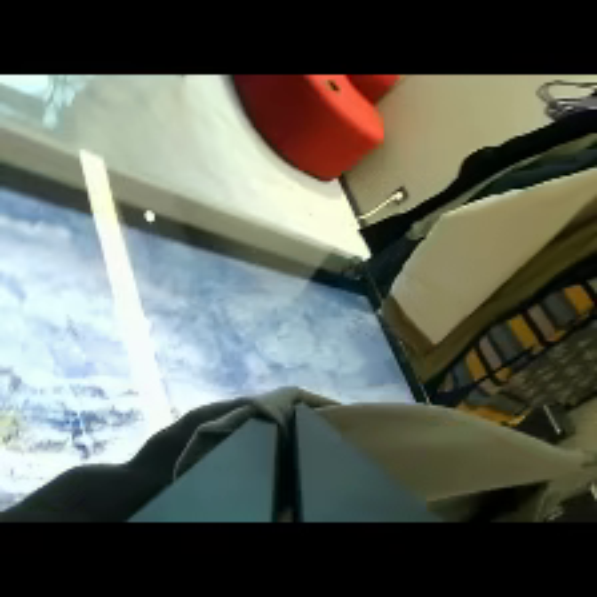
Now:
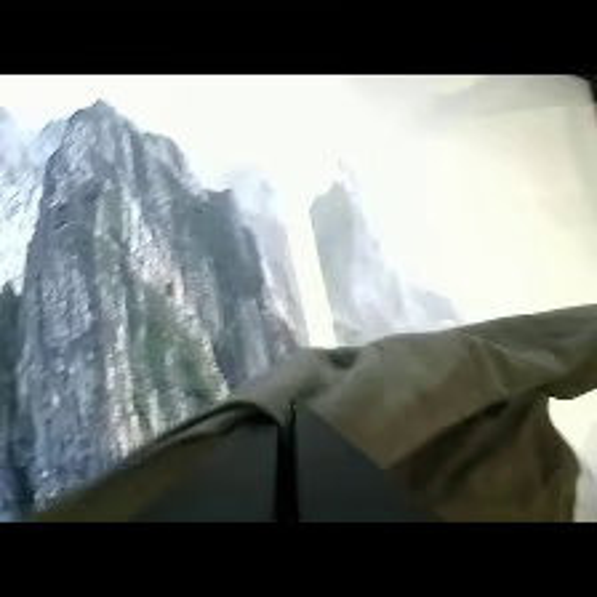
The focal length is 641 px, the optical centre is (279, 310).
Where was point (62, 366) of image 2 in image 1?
out of view
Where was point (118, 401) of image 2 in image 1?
out of view
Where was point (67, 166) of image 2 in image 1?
out of view
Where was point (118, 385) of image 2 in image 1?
out of view
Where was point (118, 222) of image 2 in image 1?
out of view
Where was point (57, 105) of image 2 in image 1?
out of view
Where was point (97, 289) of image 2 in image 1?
out of view
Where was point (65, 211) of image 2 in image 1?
out of view
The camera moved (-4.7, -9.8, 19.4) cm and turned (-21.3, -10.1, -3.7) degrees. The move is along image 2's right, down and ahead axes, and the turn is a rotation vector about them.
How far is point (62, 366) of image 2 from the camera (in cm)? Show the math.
Same point in image 1: out of view, so can't triangulate
Estimated depth ≈ 40.2 cm
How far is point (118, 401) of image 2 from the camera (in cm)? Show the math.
Same point in image 1: out of view, so can't triangulate
Estimated depth ≈ 42.0 cm
